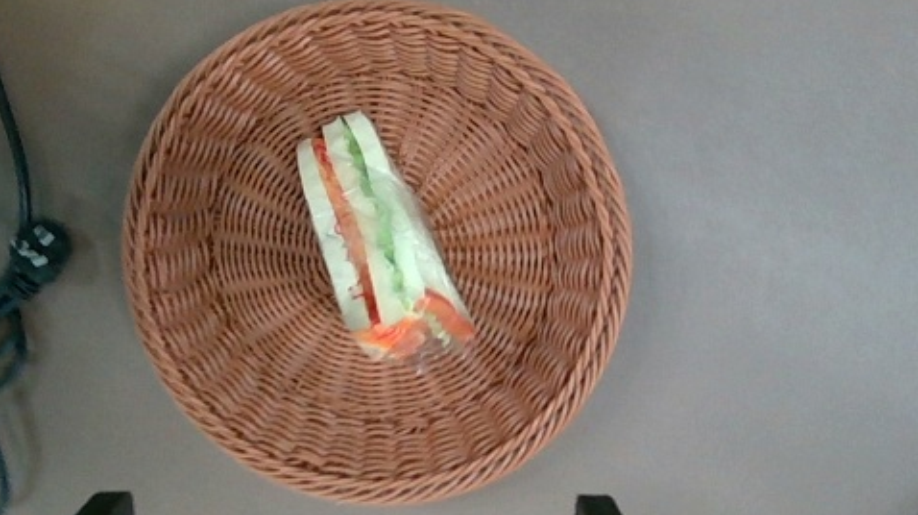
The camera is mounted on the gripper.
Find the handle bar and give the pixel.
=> I don't see any handle bar in this image.
Does this frame include the sandwich?
=> yes
